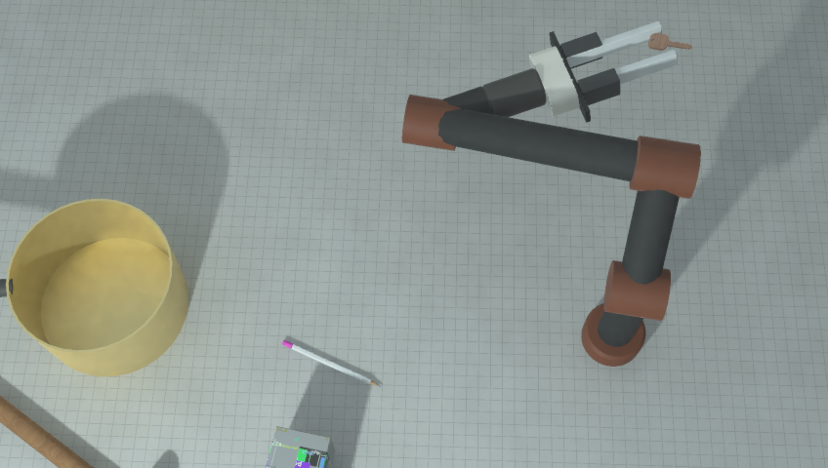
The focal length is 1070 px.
Operator: In three-dimensional space, how far apart are the pencil seen at <329, 363> and the key seen at <664, 42>? Answer in m.
Robot: 0.57
Operator: How far are the pot seen at <98, 287> and the spot at <73, 342> from each other? Answer in m.
Robot: 0.08
Operator: Work out how far the pencil seen at <329, 363> is from the camera's viewpoint. Answer in m.
Robot: 1.36
Operator: how far away is the pot seen at <98, 287> from the camera in this shot
Answer in m.
Robot: 1.40
